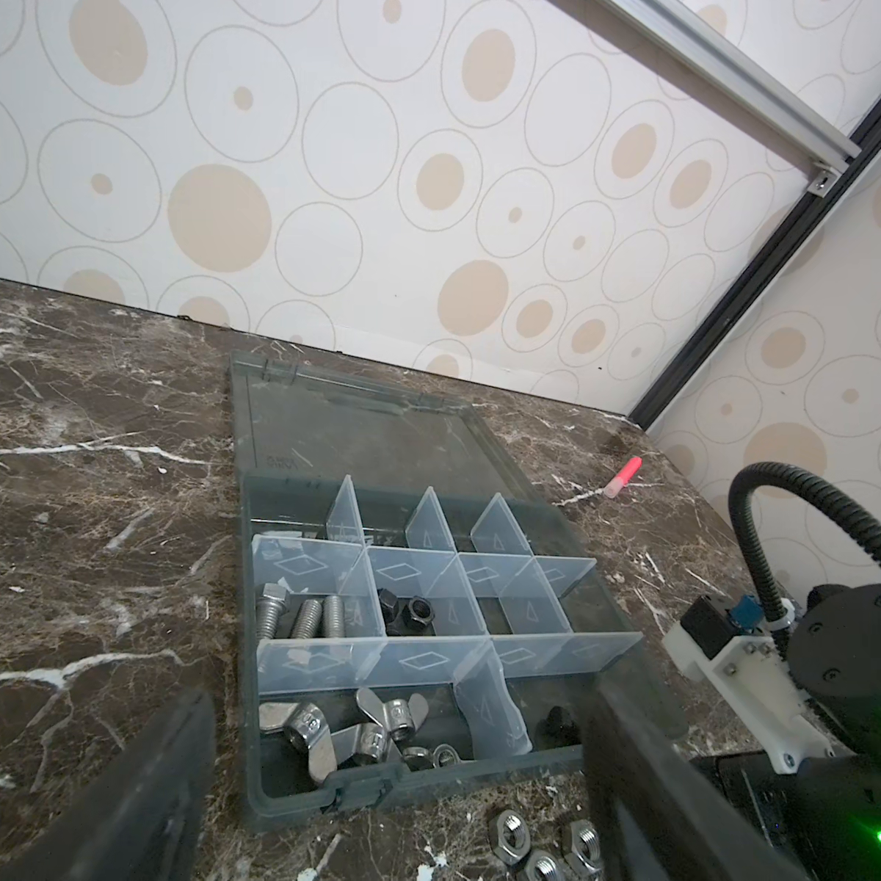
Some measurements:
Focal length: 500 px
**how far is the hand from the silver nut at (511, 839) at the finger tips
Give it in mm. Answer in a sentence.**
The distance separating the silver nut at (511, 839) from the fingertips is 36 millimetres.

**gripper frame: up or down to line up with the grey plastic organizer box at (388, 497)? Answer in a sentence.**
In the gripper's own frame, the vertical direction toward the grey plastic organizer box at (388, 497) is down.

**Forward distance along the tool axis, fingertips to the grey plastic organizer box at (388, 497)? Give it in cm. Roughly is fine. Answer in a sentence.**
Along where the gripper points, the separation between its tips and the grey plastic organizer box at (388, 497) is 28 centimetres.

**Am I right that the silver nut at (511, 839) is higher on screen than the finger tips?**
No.

